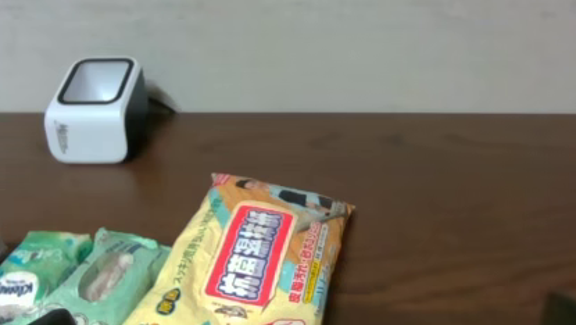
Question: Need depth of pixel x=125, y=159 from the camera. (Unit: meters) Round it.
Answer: about 0.50 m

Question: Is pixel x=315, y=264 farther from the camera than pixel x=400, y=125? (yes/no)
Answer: no

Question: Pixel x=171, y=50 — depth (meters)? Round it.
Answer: about 0.58 m

